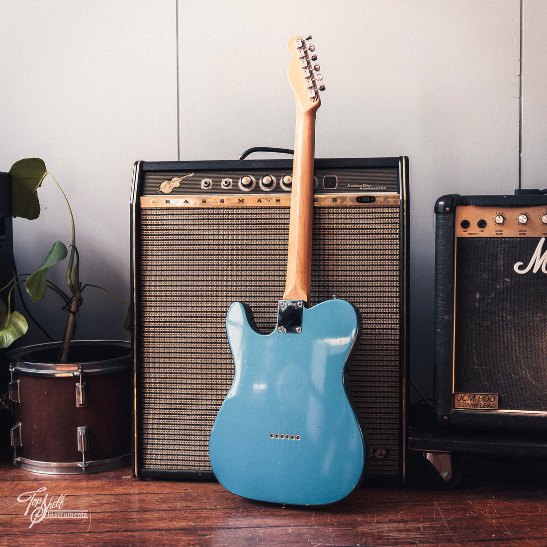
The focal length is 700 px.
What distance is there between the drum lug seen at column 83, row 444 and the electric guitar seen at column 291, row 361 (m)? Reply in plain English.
The vector from the drum lug seen at column 83, row 444 to the electric guitar seen at column 291, row 361 has a length of 0.53 m.

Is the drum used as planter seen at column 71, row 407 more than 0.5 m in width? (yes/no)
No.

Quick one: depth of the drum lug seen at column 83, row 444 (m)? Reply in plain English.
In this image, the depth of the drum lug seen at column 83, row 444 is roughly 1.57 m.

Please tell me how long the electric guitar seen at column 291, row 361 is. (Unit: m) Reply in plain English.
At its longest, the electric guitar seen at column 291, row 361 measures roughly 0.93 m.

